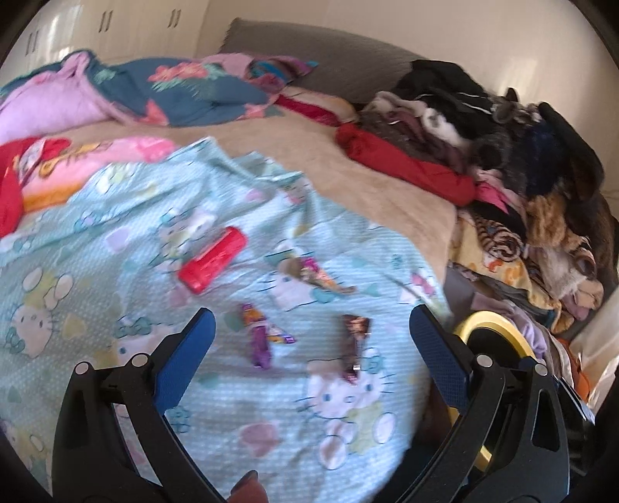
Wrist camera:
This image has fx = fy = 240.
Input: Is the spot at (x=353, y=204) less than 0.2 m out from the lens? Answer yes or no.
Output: no
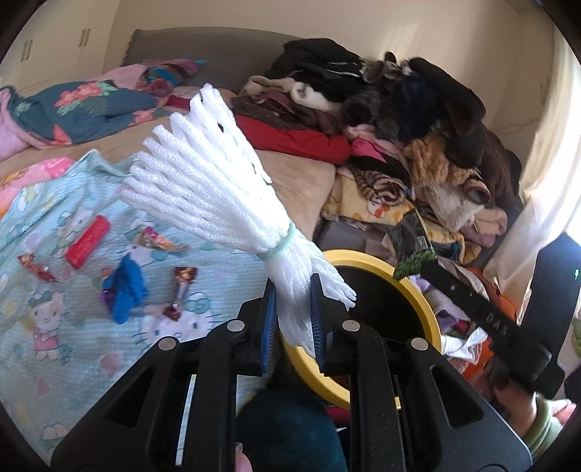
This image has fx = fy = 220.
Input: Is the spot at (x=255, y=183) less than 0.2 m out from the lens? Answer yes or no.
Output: yes
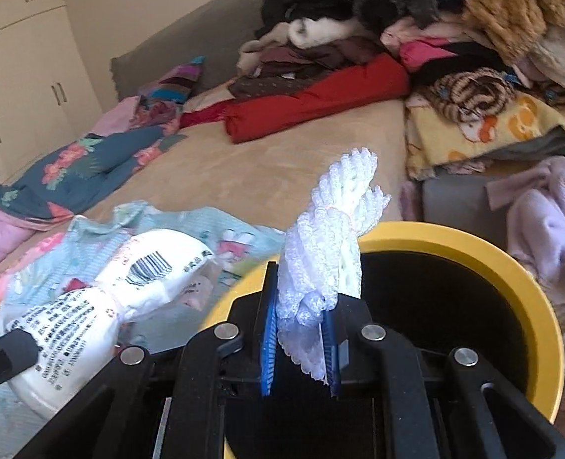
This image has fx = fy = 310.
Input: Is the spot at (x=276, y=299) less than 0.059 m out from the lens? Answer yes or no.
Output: no
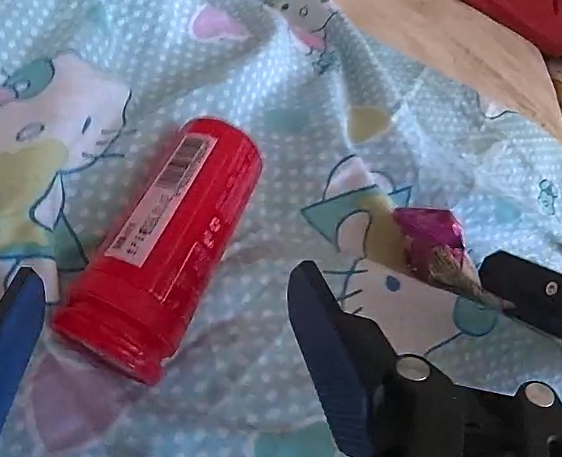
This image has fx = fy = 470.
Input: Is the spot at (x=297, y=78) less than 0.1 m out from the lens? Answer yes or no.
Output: no
